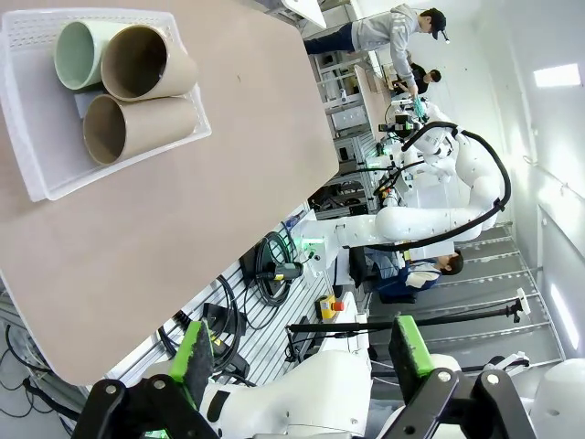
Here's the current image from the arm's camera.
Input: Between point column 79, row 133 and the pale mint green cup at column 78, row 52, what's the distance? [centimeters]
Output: 11.3
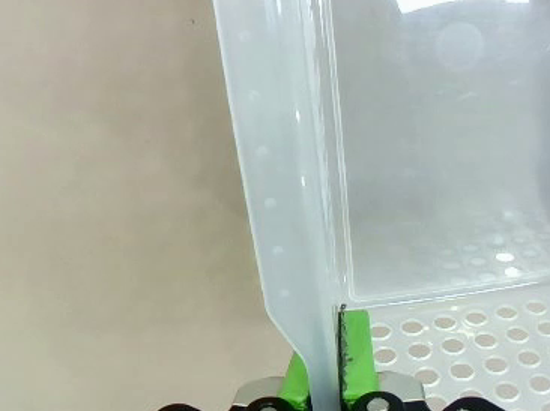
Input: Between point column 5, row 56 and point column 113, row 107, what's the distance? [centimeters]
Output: 4.2
